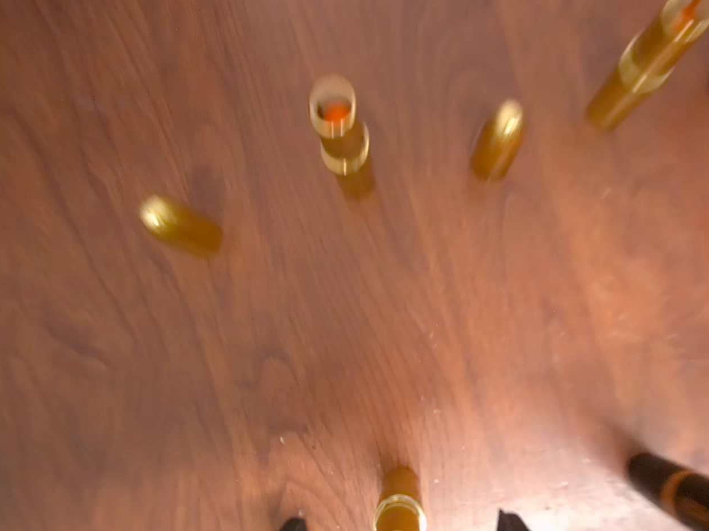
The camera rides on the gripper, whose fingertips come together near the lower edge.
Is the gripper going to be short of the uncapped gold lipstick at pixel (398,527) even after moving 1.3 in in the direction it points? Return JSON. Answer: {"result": false}
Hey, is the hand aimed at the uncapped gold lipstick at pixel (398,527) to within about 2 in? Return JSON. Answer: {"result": true}
